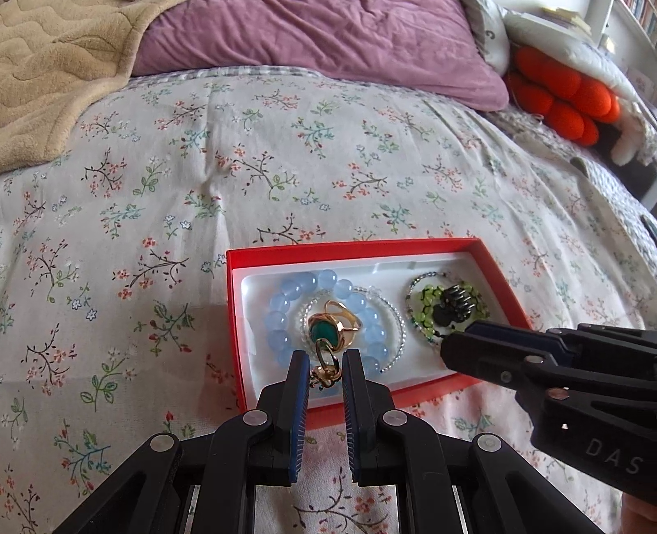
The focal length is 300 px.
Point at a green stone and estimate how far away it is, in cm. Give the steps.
Pixel: (322, 329)
Edge pixels: (310, 329), (338, 336)
Span in the image = sqrt((338 - 310)^2 + (336 - 329)^2) = 29 px
Physical span: about 1.5 cm
Distance = focal length * physical span / span in the image = 300 * 1.5 / 29 = 15.5 cm
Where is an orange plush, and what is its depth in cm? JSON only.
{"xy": [546, 88], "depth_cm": 53.6}
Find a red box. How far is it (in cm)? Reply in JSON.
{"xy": [261, 256], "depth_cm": 16.7}
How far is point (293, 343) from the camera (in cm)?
15.0
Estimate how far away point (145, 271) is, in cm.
19.3
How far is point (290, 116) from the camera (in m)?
0.300
